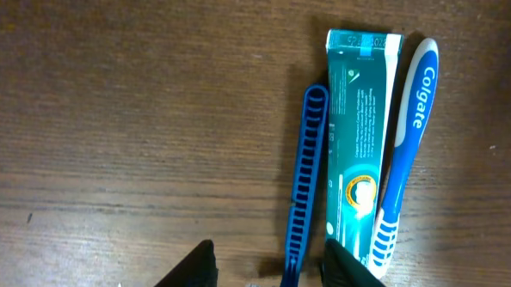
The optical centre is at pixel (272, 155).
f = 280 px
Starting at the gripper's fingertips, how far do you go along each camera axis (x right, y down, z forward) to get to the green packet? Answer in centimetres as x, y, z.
(4.1, -7.8, 2.5)
